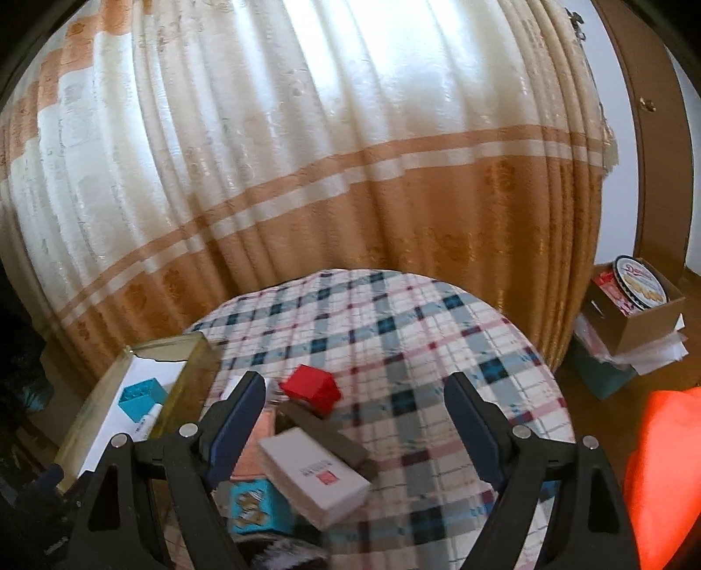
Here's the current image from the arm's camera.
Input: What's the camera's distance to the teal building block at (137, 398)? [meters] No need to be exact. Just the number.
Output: 0.22
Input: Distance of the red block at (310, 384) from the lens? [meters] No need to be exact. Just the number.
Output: 0.22
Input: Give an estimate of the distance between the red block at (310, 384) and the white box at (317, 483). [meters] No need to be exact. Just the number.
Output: 0.10
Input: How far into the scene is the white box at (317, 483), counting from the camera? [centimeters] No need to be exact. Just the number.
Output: 14
